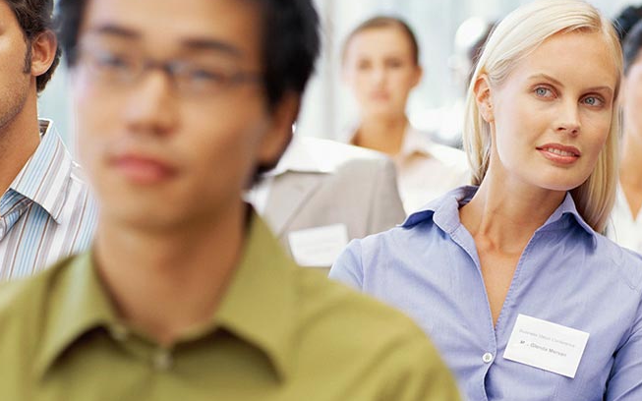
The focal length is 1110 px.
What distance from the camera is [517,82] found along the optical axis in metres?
2.29

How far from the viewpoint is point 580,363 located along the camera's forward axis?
206cm

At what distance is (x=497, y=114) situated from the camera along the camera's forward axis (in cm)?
235

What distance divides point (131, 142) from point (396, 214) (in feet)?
7.11

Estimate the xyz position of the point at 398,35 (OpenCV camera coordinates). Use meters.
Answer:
(0.33, -0.69, 4.68)

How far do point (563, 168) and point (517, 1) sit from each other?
5371 millimetres

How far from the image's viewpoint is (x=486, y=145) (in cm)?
250

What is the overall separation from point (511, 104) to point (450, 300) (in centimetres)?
44

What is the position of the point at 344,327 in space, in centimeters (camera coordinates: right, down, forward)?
(3, 15, 127)

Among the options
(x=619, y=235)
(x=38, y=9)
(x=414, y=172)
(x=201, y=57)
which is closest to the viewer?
(x=201, y=57)

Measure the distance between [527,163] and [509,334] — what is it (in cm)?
36

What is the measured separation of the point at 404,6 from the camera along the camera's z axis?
253 inches

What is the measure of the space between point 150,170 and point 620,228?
2212 mm

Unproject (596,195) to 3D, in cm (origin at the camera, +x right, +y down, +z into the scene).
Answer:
(58, -1, 232)

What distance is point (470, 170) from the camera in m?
2.53

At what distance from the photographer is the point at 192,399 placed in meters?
1.22

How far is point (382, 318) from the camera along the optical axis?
1.29 metres

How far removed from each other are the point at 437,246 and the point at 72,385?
3.72ft

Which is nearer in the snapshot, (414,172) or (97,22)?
(97,22)

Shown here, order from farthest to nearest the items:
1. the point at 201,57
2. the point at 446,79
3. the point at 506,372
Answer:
the point at 446,79
the point at 506,372
the point at 201,57

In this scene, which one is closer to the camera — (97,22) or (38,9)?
(97,22)

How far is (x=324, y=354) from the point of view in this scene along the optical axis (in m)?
1.25

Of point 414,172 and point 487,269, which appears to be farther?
point 414,172
